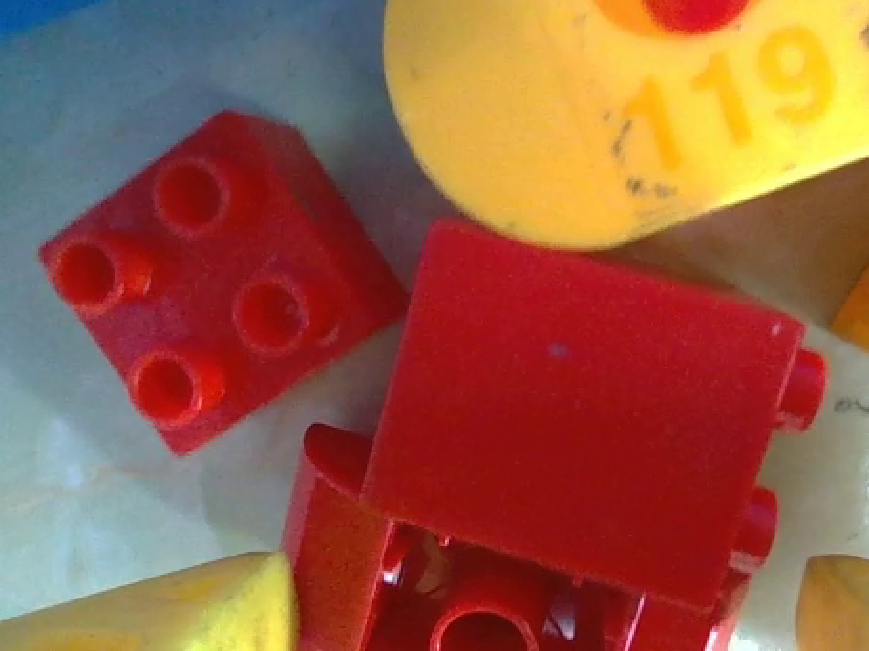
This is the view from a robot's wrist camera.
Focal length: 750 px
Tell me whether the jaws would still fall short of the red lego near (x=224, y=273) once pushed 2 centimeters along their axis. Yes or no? no
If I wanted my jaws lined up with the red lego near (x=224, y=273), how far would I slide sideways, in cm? left 3.8
